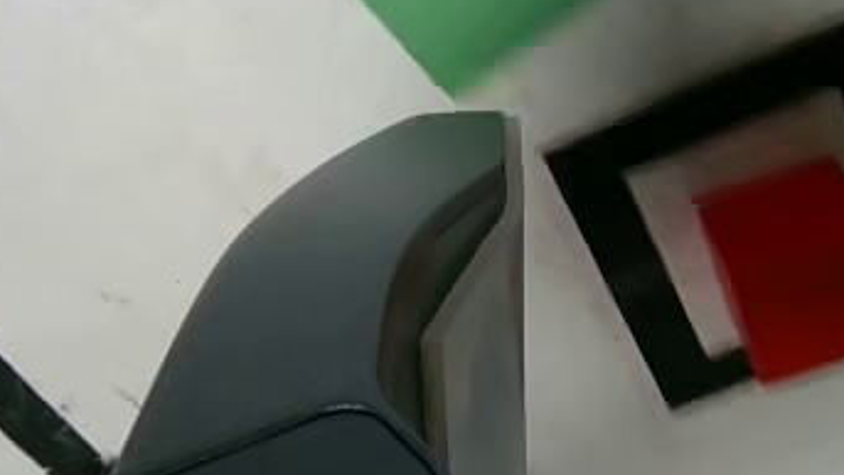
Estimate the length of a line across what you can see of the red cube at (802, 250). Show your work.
True size ~ 5.2 cm
Endpoints: (778, 173), (838, 360)
Apparent size = sqrt((838 - 778)**2 + (360 - 173)**2) = 196 px
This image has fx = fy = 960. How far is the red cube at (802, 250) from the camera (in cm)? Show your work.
Depth = focal length * true size / apparent size = 960 * 5.2 / 196 = 25.5 cm
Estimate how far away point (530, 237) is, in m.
0.269
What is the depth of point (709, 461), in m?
0.320
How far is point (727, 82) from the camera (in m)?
0.247
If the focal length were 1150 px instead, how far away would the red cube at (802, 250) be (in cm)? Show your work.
Depth = focal length * true size / apparent size = 1150 * 5.2 / 196 = 30.5 cm
